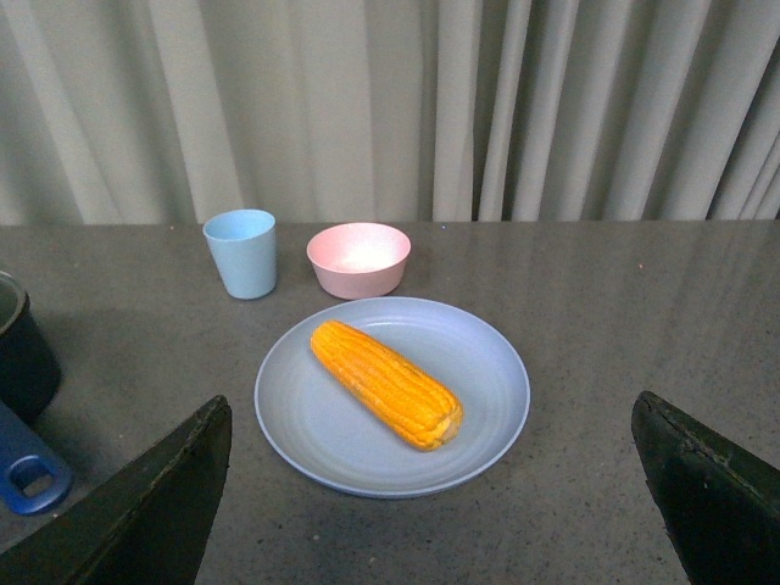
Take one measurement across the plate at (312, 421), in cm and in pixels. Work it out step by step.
True size ≈ 21.4 cm
Edge pixels: (255, 397), (529, 397)
Size in the image = 529 - 255 = 274 px
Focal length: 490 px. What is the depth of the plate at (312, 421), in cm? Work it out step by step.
Distance from the camera = focal length × true size / size in the image = 490 × 21.4 / 274 = 38.3 cm
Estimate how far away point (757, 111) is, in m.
0.615
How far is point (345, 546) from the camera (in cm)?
30.8
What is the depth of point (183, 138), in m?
0.635
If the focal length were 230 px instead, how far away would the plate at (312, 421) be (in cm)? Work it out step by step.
Distance from the camera = focal length × true size / size in the image = 230 × 21.4 / 274 = 18.0 cm
